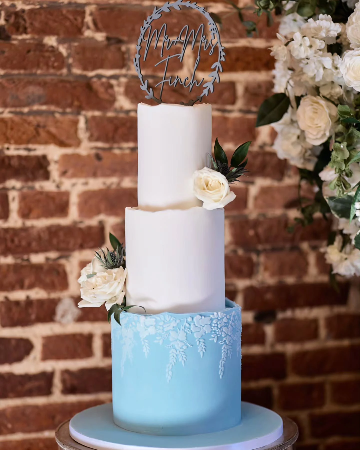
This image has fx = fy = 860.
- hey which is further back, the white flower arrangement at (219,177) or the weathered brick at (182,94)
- The weathered brick.
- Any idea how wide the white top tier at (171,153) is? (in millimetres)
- Approximately 106 mm.
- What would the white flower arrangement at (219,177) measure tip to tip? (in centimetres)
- Approximately 12.0 cm.
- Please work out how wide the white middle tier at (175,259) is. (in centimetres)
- Approximately 15.9 cm.
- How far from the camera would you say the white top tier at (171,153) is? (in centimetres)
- Approximately 131.2 cm.
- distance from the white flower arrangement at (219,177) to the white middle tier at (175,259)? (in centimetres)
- Approximately 14.2 cm.
